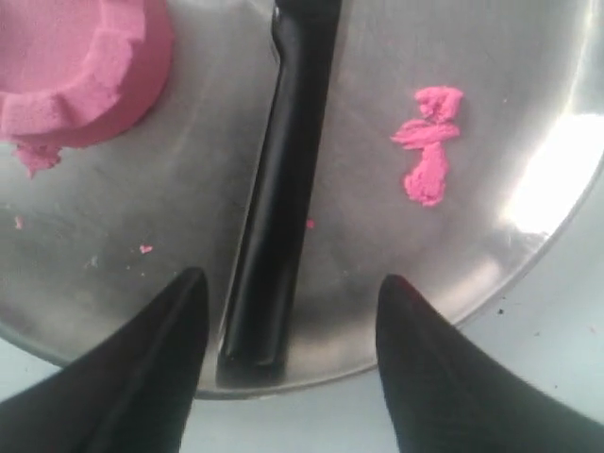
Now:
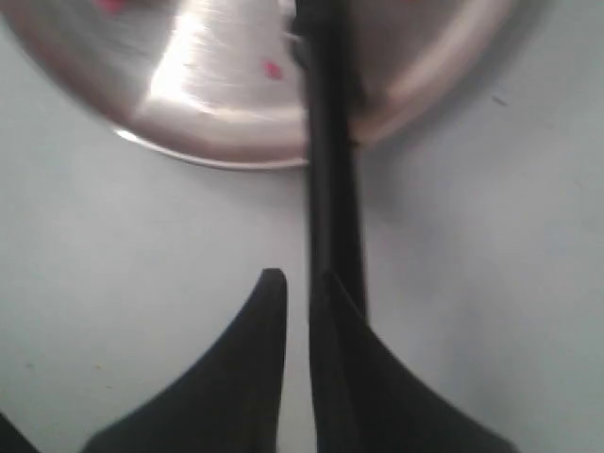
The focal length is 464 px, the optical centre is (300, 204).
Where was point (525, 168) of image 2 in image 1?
[530, 369]
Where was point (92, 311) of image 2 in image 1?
out of view
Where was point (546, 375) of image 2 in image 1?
out of view
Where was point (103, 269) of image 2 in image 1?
out of view
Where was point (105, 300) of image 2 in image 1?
out of view
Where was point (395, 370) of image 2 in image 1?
on the gripper
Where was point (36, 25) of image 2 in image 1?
out of view
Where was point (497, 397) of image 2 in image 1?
out of view
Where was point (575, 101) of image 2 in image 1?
[580, 305]
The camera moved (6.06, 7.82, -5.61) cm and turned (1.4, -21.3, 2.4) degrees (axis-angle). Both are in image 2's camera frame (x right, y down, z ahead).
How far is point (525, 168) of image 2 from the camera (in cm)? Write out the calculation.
Match in image 1: (530, 369)
Lens distortion: small
With the camera's turn undone = (530, 369) rotated by (-1.4, 21.3, -2.4) degrees = (825, 423)
Disparity in x = 825 - 525 = 300 px
Pixels from centre = 825 - 300 = 525 px
Depth = (focal length * move right - pixels from centre * move ahead) / disparity = (464 * 6.06 - 525 * (-5.61)) / 300 = (2811.84 - (-2945.25)) / 300 = 5757.09 / 300 = 19.2 cm
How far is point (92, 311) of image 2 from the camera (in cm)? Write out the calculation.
Match in image 1: out of view, so can't triangulate
Depth by eye ~ 26.0 cm
